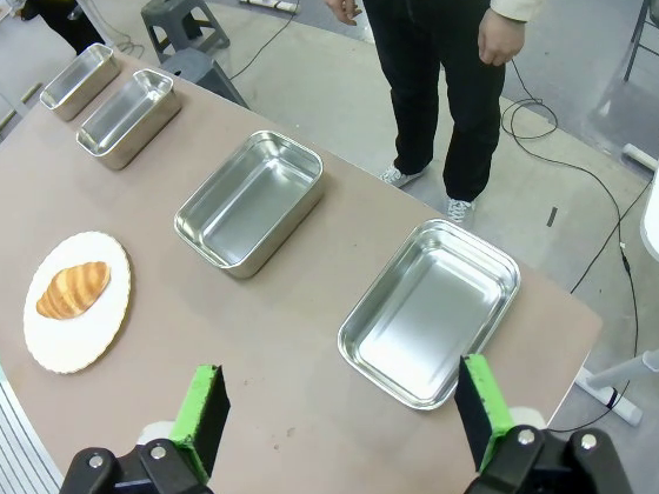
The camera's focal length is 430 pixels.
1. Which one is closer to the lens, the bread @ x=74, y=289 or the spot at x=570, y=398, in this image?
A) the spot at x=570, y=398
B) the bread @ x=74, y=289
B
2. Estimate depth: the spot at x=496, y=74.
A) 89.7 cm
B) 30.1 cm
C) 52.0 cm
A
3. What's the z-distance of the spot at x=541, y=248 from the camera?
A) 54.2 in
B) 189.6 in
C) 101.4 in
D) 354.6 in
A
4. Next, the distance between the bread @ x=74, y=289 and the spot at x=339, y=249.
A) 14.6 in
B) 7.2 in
A
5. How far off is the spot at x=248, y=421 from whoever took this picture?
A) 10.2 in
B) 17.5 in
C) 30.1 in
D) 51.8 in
B
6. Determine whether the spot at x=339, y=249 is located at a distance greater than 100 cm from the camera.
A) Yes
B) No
B
